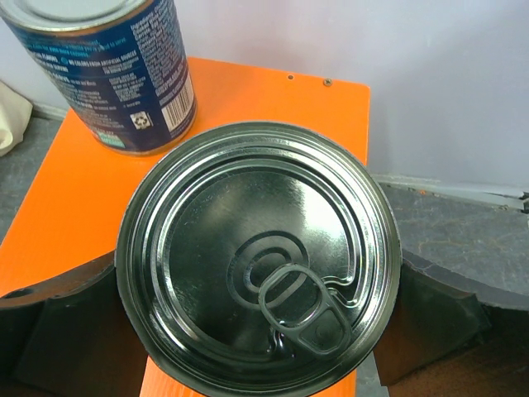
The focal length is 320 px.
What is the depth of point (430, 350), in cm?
8.3
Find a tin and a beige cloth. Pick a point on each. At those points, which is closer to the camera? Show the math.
Tin: at (258, 251), depth ≈ 9.6 cm
Beige cloth: at (15, 107), depth ≈ 60.8 cm
Comparison: 9.6 < 60.8
Closer to the camera: tin
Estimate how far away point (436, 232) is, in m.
0.595
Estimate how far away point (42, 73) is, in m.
0.557
